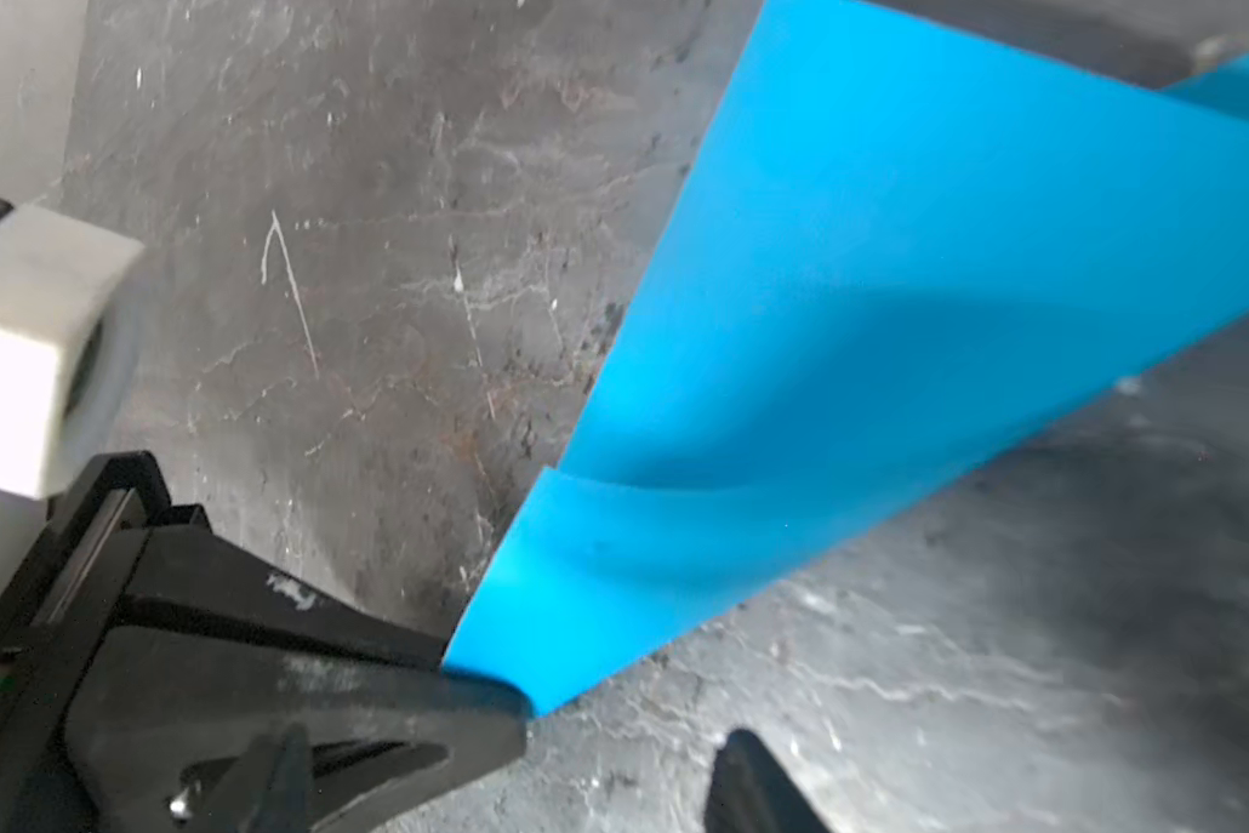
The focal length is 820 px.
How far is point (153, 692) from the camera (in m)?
0.141
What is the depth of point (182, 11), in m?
0.400
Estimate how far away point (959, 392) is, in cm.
11.6
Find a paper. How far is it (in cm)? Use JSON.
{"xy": [965, 227], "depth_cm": 11.6}
